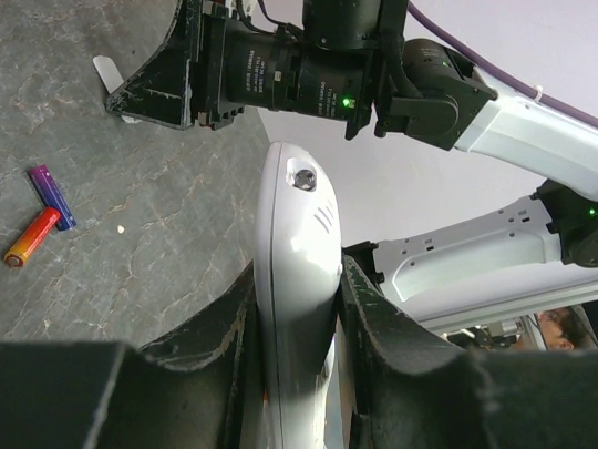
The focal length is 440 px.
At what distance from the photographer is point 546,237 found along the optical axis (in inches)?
17.31

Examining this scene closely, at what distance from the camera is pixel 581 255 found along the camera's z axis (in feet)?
1.426

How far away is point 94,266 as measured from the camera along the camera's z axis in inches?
11.92

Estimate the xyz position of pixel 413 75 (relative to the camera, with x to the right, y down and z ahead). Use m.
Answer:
(0.084, -0.109, 0.312)

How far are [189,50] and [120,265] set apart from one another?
0.548 feet

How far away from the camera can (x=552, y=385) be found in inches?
1.26

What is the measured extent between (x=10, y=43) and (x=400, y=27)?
26.2 cm

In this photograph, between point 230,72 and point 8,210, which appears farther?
point 230,72

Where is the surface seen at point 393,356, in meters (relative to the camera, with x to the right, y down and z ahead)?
(0.014, 0.020, 0.066)

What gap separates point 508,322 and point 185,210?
880mm

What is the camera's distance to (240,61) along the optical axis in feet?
1.056

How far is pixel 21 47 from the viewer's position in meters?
0.292

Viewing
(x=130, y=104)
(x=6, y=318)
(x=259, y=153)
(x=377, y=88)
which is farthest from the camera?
(x=259, y=153)

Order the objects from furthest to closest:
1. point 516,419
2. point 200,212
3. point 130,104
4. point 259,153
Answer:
point 259,153
point 200,212
point 130,104
point 516,419

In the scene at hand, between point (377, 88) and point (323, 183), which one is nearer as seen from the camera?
point (323, 183)

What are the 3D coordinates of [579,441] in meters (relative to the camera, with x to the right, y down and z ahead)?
(0.019, 0.015, 0.030)

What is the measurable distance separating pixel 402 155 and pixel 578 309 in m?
0.564

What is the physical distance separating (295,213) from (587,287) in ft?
2.900

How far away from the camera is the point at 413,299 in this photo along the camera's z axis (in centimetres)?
88.2

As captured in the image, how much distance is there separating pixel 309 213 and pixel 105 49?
1.195ft

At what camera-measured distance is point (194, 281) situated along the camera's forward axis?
415 mm

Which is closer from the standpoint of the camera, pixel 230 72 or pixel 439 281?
pixel 230 72

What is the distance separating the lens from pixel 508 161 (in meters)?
0.369
